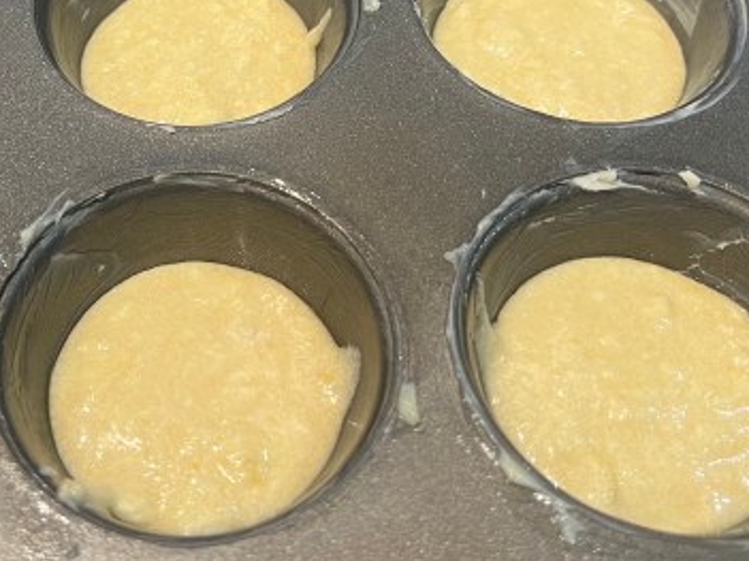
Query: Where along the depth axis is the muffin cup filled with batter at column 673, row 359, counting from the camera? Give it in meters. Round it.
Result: That's 0.26 meters.
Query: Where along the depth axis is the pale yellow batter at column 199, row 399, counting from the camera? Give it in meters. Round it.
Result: That's 0.26 meters.
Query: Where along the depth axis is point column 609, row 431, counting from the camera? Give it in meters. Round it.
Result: That's 0.25 meters.
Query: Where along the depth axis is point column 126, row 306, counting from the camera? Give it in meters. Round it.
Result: That's 0.27 meters.
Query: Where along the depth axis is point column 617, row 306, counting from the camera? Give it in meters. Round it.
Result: That's 0.27 meters.
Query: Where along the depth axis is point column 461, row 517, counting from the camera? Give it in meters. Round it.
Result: That's 0.22 meters.
